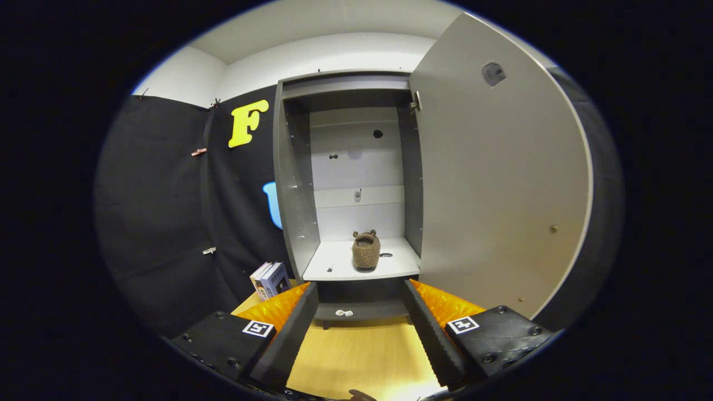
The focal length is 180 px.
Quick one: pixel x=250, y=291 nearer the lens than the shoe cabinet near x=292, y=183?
No.
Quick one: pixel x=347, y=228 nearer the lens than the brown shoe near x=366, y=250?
No.
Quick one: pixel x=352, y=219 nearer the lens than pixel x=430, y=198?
No.
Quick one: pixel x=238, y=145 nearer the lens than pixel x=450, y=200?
No.
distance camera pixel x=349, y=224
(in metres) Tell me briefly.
I'd say 0.710 metres.
